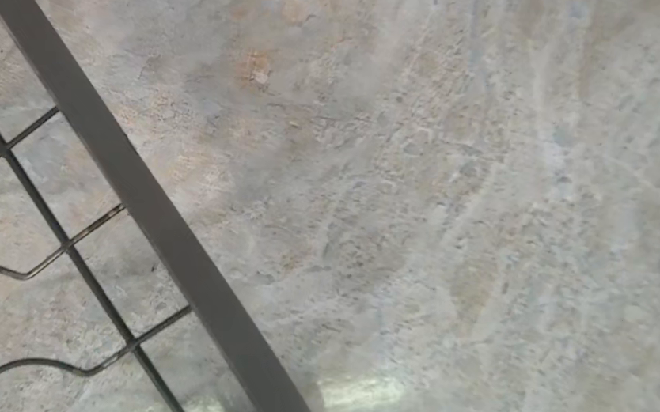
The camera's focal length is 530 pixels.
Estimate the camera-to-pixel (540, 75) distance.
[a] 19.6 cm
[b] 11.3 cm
a
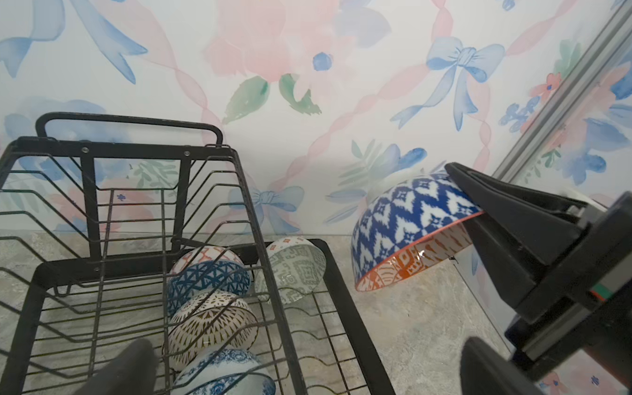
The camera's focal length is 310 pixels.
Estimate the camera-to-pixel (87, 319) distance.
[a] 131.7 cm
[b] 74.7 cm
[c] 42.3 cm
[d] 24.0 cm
c
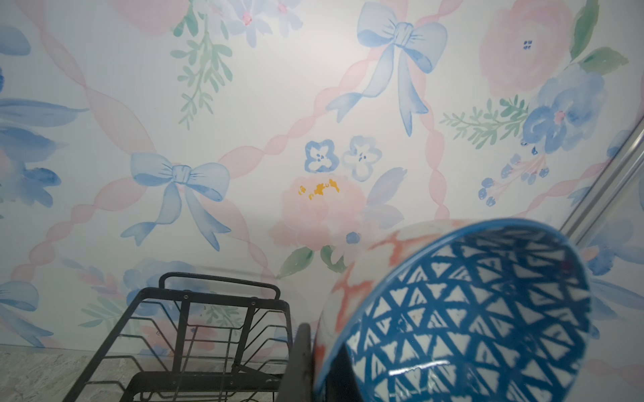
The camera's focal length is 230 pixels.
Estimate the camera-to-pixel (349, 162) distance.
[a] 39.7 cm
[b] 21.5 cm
a
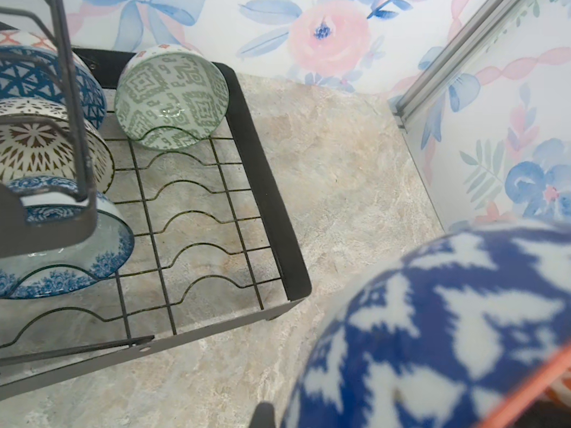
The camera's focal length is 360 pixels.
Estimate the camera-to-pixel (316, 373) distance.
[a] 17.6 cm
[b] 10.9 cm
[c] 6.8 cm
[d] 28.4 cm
c
